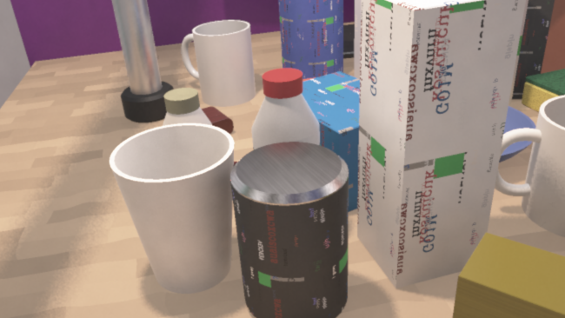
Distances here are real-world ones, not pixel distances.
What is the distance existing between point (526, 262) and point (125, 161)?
268 millimetres

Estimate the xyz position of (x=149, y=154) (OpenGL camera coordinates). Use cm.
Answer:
(-10.3, 0.4, -39.6)

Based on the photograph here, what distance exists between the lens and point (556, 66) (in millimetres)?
1116

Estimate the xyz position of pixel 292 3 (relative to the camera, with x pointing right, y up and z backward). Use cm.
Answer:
(1.2, 20.8, -69.7)

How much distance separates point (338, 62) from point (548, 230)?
39.3 cm

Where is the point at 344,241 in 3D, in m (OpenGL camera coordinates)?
(0.039, -0.052, -0.334)

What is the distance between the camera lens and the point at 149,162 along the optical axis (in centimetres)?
39.7

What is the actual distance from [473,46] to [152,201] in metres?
0.217

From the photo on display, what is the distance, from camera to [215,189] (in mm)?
347

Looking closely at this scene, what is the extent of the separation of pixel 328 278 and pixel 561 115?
0.869ft

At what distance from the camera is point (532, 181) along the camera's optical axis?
439 mm

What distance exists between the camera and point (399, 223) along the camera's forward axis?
0.355 m

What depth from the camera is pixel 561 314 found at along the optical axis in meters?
0.262

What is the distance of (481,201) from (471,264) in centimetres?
8.4

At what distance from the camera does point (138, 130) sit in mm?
650

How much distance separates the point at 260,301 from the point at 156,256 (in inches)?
3.31

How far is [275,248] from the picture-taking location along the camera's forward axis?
12.33 inches

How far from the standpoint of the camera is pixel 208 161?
40.4 cm
